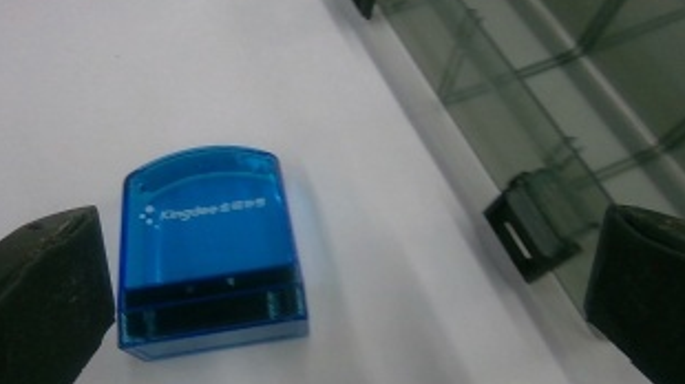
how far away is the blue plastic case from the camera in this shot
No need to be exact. ~13 cm
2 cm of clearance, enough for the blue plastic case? no
